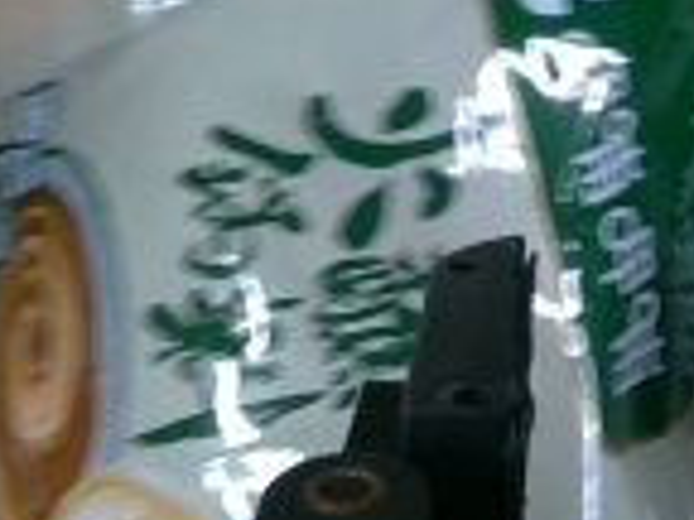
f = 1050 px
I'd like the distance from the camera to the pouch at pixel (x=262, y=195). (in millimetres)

164 millimetres

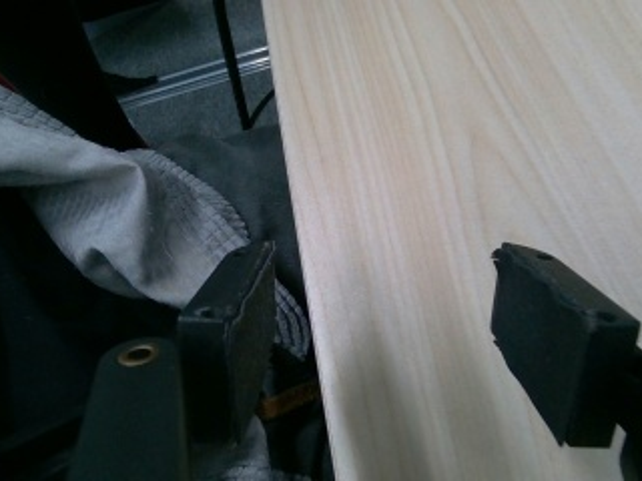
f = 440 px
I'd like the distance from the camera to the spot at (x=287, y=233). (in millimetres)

257 millimetres

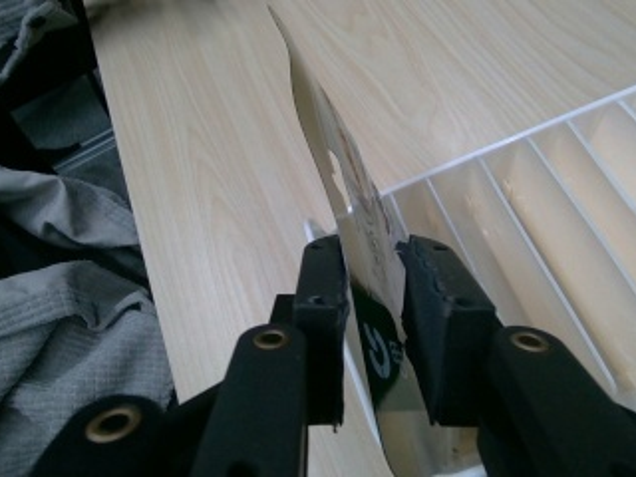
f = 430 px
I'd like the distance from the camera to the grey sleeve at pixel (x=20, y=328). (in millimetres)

362 millimetres

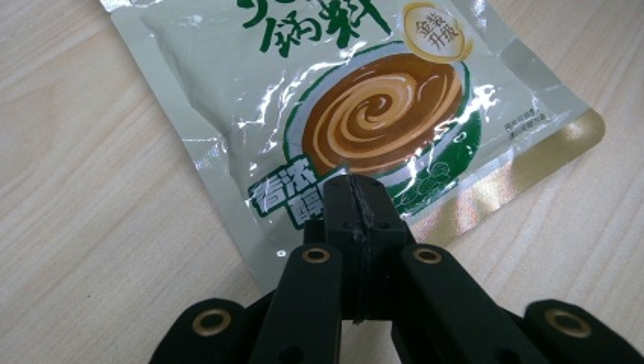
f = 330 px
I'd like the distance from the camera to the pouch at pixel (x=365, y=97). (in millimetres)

118 millimetres

